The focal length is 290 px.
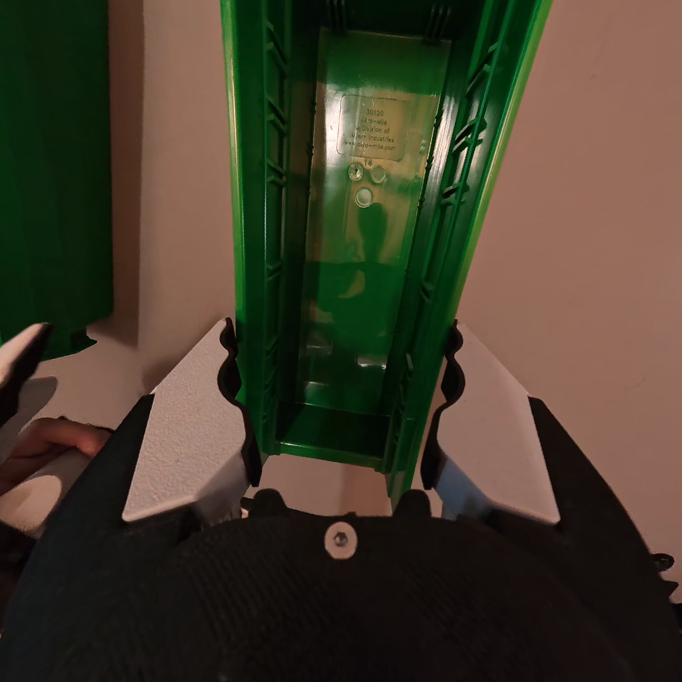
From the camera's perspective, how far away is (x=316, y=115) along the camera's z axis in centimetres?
16.6

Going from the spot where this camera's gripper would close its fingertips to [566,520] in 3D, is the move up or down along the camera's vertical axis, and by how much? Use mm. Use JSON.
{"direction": "down", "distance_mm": 50}

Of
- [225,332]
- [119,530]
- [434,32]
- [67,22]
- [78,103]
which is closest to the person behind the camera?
[119,530]

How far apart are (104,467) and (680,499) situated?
1.629 ft

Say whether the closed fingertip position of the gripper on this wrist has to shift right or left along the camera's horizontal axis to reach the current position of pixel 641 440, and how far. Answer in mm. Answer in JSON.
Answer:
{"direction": "right", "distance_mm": 295}

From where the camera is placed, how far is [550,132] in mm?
198

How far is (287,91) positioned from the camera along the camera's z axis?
0.137 metres

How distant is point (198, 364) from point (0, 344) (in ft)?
0.650

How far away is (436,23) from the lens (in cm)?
14.2

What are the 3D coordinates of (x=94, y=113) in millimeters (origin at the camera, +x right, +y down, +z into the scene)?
(-179, -165, 207)

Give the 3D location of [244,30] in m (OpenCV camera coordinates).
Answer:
(-0.034, -0.111, 0.102)

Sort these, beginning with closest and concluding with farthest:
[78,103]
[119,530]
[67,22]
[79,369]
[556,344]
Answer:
1. [119,530]
2. [67,22]
3. [78,103]
4. [556,344]
5. [79,369]

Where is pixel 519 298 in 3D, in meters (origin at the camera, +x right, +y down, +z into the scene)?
(0.151, -0.036, 0.242)

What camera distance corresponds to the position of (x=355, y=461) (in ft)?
0.670

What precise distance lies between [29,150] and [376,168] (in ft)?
0.689

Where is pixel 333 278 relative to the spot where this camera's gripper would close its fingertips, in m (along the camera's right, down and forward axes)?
(-0.005, -0.029, 0.044)

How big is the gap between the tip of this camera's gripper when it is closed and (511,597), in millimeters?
124

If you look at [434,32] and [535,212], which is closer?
[434,32]

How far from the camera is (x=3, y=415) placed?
140 millimetres

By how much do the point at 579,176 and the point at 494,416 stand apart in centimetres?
22.9

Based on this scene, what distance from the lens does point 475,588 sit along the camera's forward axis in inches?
1.74

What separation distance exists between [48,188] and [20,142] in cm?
2.8

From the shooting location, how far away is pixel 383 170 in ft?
0.564

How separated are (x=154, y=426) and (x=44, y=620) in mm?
37

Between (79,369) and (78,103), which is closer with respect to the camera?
(78,103)

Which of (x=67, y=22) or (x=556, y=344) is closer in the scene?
(x=67, y=22)

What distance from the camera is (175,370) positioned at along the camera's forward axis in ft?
0.307
